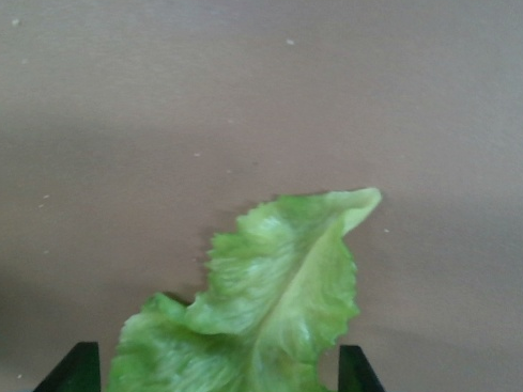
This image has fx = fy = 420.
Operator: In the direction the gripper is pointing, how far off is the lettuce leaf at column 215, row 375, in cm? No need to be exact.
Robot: Roughly 1 cm.
